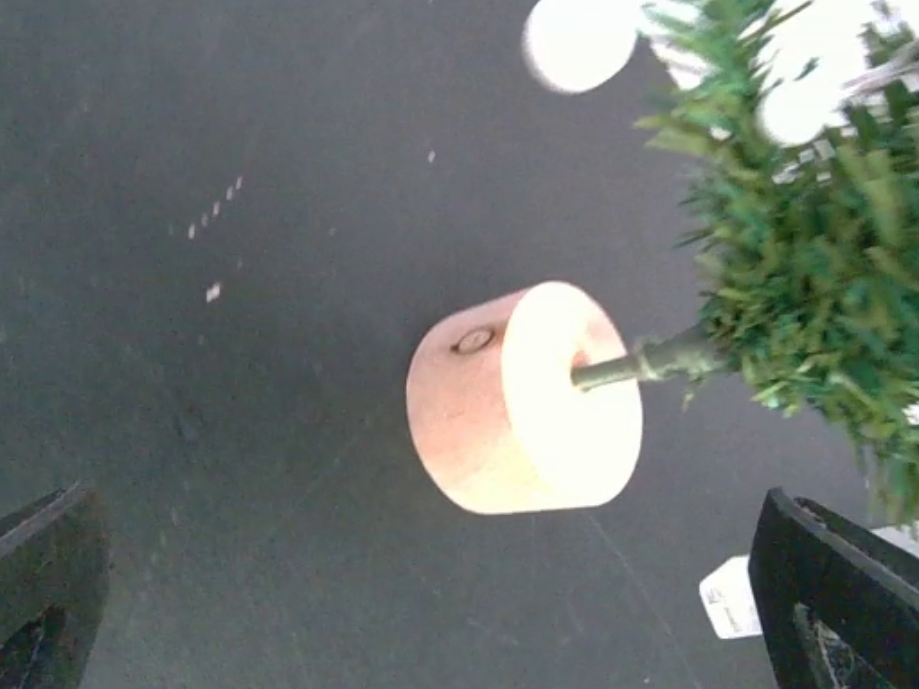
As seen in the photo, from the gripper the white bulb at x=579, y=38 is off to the right.
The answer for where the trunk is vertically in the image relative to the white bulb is down.
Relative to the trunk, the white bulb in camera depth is closer.
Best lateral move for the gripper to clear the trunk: left.
